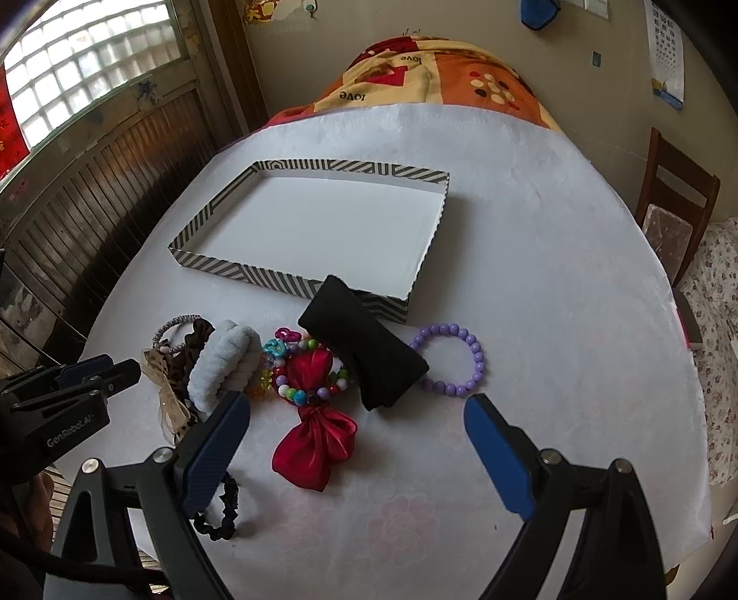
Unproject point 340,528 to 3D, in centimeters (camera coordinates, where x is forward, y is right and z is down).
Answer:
(16.1, -1.8, 16.6)

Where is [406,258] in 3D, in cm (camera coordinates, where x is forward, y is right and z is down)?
(30.9, 4.1, -4.4)

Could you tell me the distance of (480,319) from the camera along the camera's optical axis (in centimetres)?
25.8

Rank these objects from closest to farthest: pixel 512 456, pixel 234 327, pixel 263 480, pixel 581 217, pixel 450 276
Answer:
pixel 512 456
pixel 263 480
pixel 234 327
pixel 450 276
pixel 581 217

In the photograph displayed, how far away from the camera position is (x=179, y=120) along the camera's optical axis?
49.9cm

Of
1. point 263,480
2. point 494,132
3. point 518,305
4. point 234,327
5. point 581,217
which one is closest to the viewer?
point 263,480

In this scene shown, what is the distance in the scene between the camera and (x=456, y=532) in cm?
15.3

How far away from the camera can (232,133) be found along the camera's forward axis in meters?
0.715

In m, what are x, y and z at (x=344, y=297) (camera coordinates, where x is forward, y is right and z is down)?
(0.222, -0.019, -0.002)

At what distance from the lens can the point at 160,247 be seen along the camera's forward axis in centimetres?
38.3

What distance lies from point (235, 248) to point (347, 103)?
0.390 metres

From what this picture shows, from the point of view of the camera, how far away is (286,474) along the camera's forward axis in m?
0.177

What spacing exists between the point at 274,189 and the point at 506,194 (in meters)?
0.361

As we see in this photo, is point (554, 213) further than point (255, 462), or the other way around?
point (554, 213)

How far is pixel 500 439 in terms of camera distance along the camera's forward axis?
77 mm

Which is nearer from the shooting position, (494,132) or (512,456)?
(512,456)

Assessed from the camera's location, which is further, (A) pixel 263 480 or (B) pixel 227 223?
(B) pixel 227 223

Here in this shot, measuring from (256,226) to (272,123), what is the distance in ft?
0.998

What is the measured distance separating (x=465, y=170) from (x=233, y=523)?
1.725 feet

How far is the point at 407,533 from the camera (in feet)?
0.512

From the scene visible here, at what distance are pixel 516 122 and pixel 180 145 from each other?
75.7 cm

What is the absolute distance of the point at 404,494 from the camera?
17.5 cm

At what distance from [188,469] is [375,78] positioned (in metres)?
0.695
